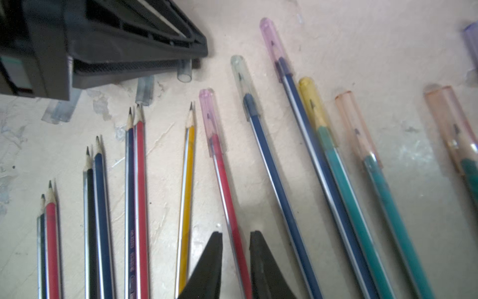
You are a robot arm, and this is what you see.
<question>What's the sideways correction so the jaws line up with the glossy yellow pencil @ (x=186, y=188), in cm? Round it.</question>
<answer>left by 4 centimeters</answer>
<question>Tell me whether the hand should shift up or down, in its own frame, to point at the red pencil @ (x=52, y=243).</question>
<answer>down</answer>
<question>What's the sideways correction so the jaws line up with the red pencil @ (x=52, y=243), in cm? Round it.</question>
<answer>left by 15 centimeters</answer>
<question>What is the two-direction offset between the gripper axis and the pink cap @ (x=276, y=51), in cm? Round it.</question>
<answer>right by 3 centimeters, up by 9 centimeters</answer>
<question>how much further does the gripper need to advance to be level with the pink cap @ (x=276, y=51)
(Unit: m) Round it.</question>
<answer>0.07 meters</answer>
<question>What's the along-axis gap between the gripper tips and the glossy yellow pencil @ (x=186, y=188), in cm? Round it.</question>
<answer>3 centimeters</answer>
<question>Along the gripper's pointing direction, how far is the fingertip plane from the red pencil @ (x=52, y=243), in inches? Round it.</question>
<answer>1 inch</answer>
